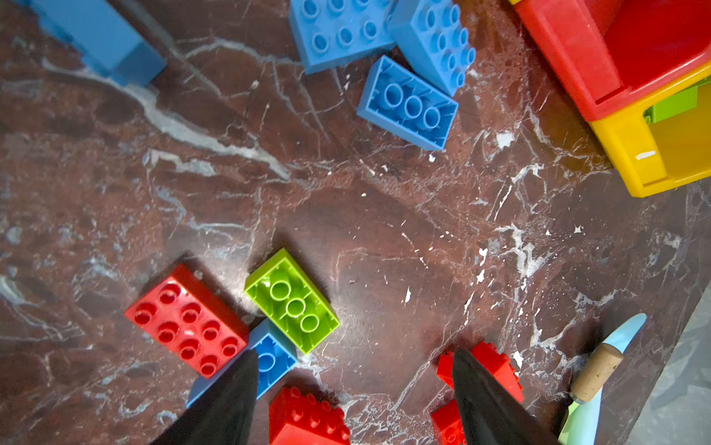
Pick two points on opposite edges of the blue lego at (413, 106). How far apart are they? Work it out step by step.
Real span ≈ 6.8 cm
Opposite edges: (366, 82), (451, 126)
Apparent span = √((451 - 366)² + (126 - 82)²) = 96 px
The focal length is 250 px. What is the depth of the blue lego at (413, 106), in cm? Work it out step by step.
Distance from the camera = focal length · real span / apparent span = 250 · 6.8 / 96 = 17.7 cm
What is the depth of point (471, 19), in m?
0.192
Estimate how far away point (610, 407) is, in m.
0.410
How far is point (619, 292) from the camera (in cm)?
34.5
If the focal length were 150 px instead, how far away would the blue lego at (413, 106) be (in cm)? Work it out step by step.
Distance from the camera = focal length · real span / apparent span = 150 · 6.8 / 96 = 10.6 cm
